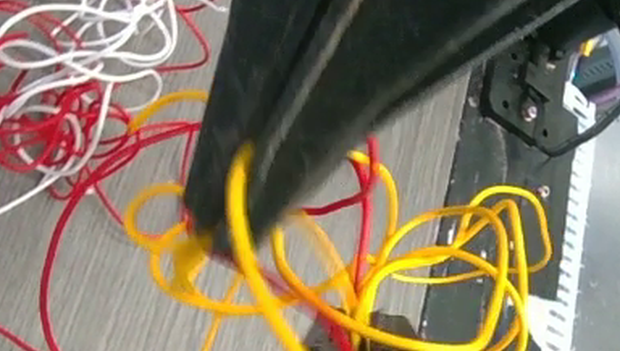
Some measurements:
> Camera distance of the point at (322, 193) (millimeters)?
372 mm
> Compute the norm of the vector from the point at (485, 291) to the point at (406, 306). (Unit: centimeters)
6.5 cm
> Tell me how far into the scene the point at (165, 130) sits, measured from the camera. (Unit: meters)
0.331 m
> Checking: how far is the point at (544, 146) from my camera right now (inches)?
18.7 in
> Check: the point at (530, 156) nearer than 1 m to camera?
yep
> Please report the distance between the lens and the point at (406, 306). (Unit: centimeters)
38.4 cm
